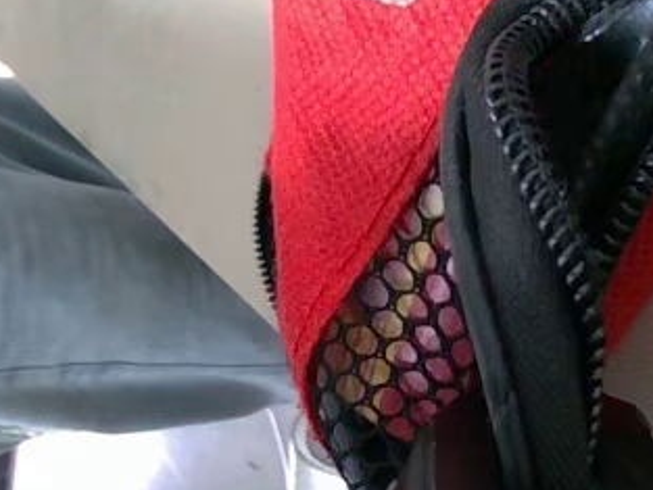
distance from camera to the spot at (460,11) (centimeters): 9
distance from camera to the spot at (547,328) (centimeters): 6
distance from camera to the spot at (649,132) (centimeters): 7
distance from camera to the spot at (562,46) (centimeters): 7
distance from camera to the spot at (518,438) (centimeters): 7
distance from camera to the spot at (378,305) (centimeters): 9
